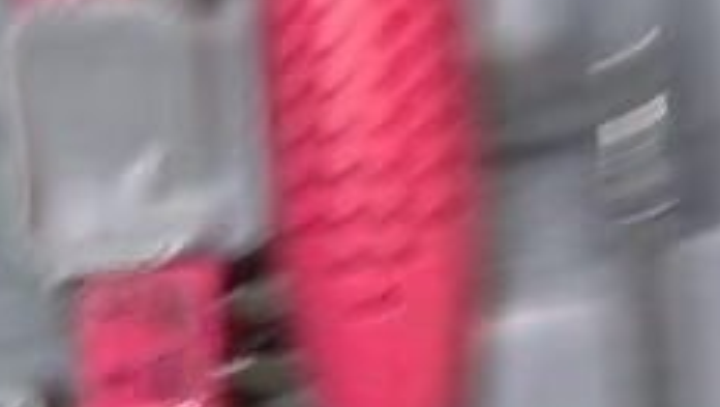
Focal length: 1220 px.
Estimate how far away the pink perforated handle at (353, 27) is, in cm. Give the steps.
Actual span: about 2.1 cm
Edge pixels: (269, 33), (461, 21)
Span in pixels = sqrt((461 - 269)^2 + (33 - 21)^2) = 192 px
Depth = focal length * actual span / span in pixels = 1220 * 2.1 / 192 = 13.3 cm
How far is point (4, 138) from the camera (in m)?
0.14
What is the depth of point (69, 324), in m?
0.14
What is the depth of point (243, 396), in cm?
13.7
